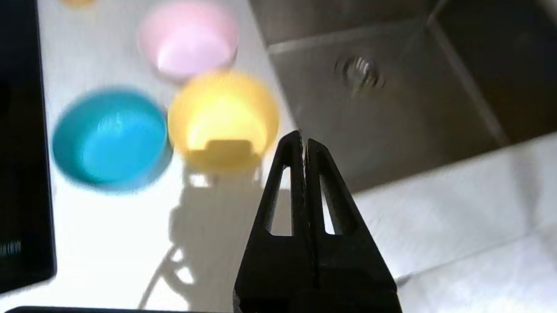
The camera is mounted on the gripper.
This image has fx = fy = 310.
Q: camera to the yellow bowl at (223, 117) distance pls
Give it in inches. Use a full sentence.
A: The camera sees the yellow bowl at (223, 117) at a depth of 15.2 inches.
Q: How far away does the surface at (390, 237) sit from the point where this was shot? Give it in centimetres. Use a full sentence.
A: The surface at (390, 237) is at a depth of 35.3 centimetres.
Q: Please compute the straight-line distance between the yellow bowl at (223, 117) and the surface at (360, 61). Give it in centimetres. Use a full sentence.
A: The surface at (360, 61) lies at a distance from the yellow bowl at (223, 117) of about 46.5 centimetres.
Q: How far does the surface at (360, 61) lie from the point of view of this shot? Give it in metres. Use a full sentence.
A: From the viewpoint of this photo, the surface at (360, 61) is 0.731 metres away.
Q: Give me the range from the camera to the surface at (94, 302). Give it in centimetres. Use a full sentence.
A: The z-distance from the camera to the surface at (94, 302) is 30.2 centimetres.
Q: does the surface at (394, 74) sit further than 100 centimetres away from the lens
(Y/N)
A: N.
